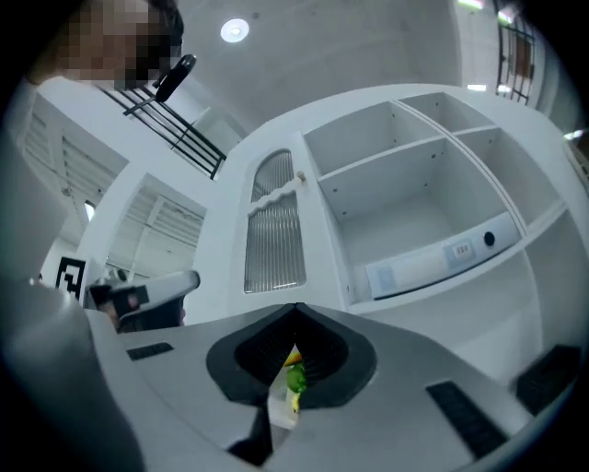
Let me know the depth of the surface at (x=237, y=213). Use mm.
472 mm
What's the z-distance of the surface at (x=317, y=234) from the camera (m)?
0.278 m
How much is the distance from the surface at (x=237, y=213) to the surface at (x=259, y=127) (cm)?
216.4 cm
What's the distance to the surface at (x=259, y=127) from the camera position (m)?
1.849 m
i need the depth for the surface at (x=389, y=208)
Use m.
0.453 m
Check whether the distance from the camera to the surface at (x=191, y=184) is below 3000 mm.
yes
